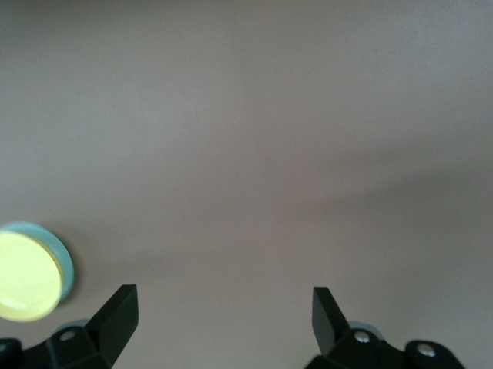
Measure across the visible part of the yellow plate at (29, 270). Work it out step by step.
True size ≈ 16.6 cm
Edges: (30, 238), (30, 320)
Apparent size = 320 - 238 = 82 px
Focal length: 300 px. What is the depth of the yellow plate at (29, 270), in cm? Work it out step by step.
Distance = focal length * true size / apparent size = 300 * 16.6 / 82 = 60.7 cm
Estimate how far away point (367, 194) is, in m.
0.535
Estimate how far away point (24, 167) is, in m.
0.562
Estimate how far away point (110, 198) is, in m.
0.564
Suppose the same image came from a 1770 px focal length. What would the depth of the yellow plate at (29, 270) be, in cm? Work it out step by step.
Distance = focal length * true size / apparent size = 1770 * 16.6 / 82 = 358.3 cm
